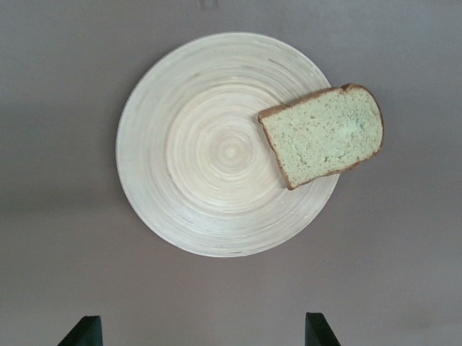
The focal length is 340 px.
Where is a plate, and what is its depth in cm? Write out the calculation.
Pixel: (201, 178)
Opposite edges: (214, 35), (235, 256)
Apparent size = sqrt((235 - 214)^2 + (256 - 35)^2) = 222 px
Physical size ≈ 30.0 cm
Depth = focal length * physical size / apparent size = 340 * 30.0 / 222 = 45.9 cm
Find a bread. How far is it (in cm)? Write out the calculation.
Pixel: (319, 136)
Opposite edges: (273, 151), (381, 113)
Apparent size = sqrt((381 - 273)^2 + (151 - 113)^2) = 114 px
Physical size ≈ 14.2 cm
Depth = focal length * physical size / apparent size = 340 * 14.2 / 114 = 42.4 cm
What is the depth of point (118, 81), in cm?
43.5
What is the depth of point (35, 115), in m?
0.432
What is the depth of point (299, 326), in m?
0.631
